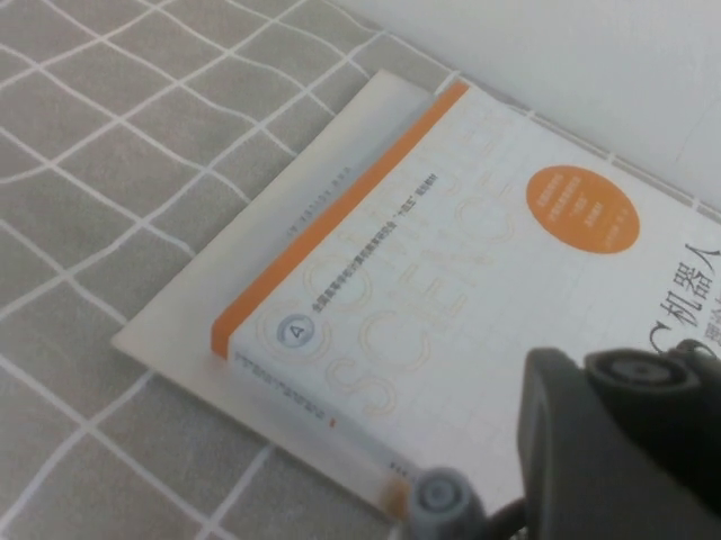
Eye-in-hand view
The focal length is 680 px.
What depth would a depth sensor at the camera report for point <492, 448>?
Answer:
About 8.7 inches.
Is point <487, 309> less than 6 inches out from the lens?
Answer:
No.
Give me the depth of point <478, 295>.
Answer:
About 10.2 inches.
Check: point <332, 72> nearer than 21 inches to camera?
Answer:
Yes.
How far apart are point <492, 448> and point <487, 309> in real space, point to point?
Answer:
About 2.2 inches.
